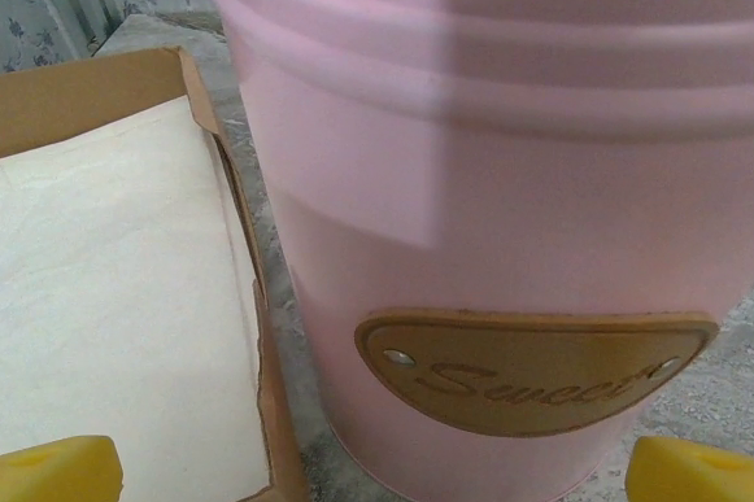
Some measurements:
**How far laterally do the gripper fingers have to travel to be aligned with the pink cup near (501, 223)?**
I'd say 0.6 in right.

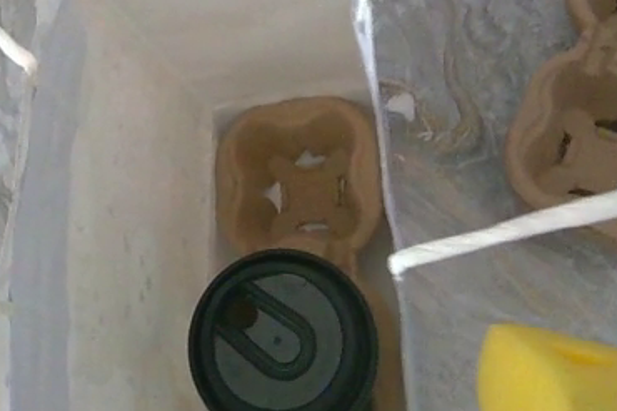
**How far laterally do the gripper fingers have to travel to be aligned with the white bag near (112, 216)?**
I'd say 1.8 in left.

